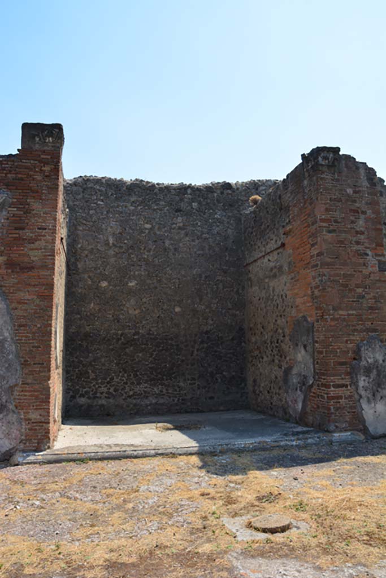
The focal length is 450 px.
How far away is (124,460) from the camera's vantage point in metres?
6.38

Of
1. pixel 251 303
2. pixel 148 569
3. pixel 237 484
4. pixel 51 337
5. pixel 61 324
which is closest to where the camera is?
pixel 148 569

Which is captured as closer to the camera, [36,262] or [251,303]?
[36,262]

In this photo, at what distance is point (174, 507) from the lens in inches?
175

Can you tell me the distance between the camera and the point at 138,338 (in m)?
10.5

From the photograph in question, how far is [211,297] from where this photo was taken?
1109 centimetres

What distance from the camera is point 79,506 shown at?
4543mm

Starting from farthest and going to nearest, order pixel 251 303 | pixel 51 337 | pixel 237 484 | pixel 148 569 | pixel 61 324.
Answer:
pixel 251 303, pixel 61 324, pixel 51 337, pixel 237 484, pixel 148 569

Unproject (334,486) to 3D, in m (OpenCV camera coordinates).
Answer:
(1.57, 2.20, 4.98)

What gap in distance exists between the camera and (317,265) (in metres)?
7.68

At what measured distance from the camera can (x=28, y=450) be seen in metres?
6.40

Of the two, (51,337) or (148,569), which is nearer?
(148,569)

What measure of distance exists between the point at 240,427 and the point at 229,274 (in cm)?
420

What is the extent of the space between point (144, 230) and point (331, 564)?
28.5 ft

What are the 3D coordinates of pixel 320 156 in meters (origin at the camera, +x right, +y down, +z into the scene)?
(2.21, -2.32, 7.78)

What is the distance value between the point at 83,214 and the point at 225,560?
341 inches

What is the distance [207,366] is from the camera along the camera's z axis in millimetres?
10812

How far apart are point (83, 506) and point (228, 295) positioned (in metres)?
7.25

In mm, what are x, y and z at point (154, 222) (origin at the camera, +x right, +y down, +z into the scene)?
(-943, -1643, 10969)

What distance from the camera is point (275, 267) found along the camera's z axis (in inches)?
369

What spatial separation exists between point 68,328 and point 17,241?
3714mm

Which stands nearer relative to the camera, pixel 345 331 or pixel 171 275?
pixel 345 331

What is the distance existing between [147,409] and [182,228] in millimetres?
4431
